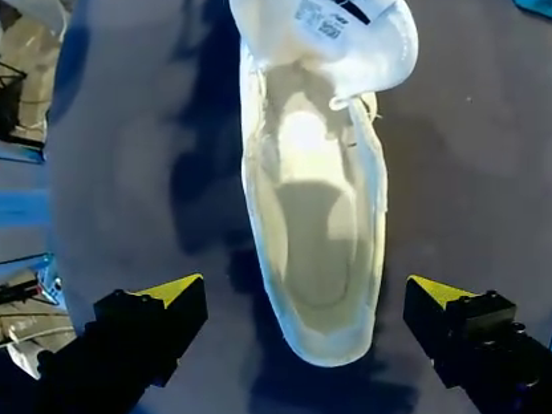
In the comparison between the surface at 439,365 and the surface at 177,226, the closer to the camera is the surface at 439,365.
The camera depth at the surface at 190,92 is 24.4 cm.
As for the surface at 130,258 and the surface at 414,29, the farther away is the surface at 130,258.
